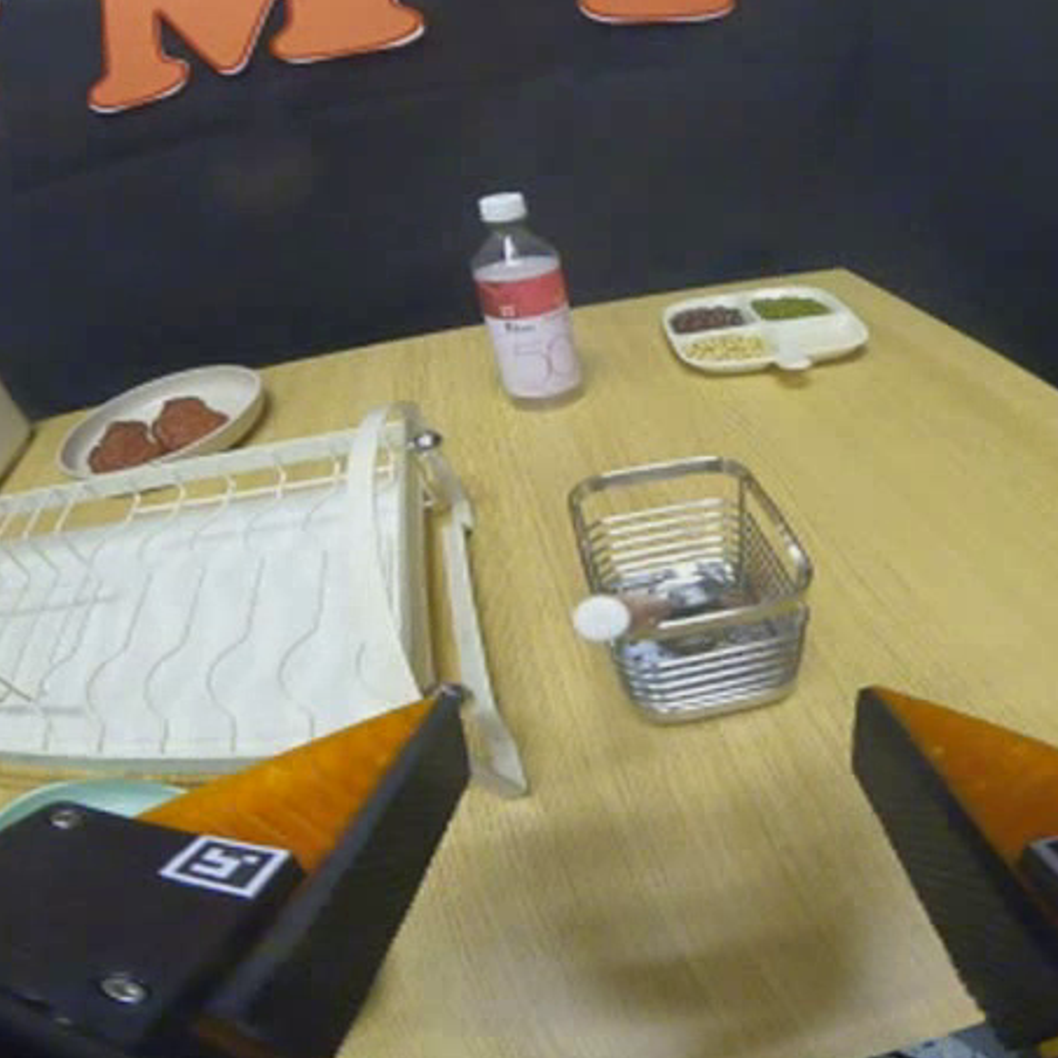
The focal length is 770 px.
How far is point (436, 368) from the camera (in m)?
0.643
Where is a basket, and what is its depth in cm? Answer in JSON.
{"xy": [689, 544], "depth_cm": 34.8}
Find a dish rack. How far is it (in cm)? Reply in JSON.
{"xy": [148, 621], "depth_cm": 36.9}
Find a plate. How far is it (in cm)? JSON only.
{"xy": [825, 333], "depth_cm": 59.3}
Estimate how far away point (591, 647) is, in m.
0.347
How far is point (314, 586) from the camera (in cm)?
39.2
